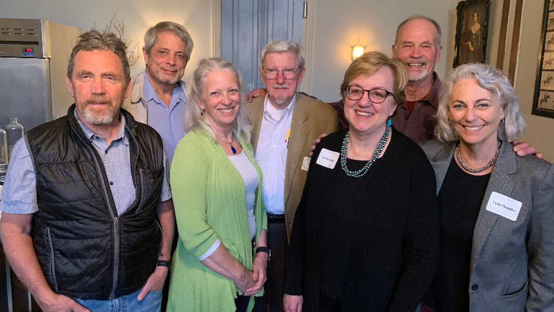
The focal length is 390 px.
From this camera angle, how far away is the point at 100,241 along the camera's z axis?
138 centimetres

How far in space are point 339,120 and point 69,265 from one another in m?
1.56

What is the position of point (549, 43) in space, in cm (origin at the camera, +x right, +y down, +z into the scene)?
(191, -79, 274)

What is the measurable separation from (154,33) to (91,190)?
50.8 inches

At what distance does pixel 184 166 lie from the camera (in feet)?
5.01

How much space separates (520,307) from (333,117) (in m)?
1.27

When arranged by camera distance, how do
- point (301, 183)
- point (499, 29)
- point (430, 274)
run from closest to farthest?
point (430, 274)
point (301, 183)
point (499, 29)

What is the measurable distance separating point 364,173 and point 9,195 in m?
1.26

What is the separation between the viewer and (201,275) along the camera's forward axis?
5.31 feet

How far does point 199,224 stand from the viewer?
4.97 feet

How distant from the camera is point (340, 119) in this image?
2.32m

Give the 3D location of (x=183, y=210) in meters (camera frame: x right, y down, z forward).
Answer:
(-0.36, 0.21, 1.51)

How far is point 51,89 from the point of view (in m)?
4.45

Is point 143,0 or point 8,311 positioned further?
point 143,0

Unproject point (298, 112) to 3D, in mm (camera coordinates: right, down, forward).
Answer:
(124, -242, 2205)

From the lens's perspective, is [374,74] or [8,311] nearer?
[374,74]

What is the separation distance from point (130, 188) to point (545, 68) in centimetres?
288

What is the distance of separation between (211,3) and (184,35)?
3.42 meters

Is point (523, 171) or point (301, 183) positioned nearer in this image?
point (523, 171)

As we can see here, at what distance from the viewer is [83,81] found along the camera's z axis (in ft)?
4.75

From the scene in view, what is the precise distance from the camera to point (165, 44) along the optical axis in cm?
231

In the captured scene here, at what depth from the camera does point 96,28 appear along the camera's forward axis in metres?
5.18

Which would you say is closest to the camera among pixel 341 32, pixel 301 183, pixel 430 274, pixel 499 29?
pixel 430 274
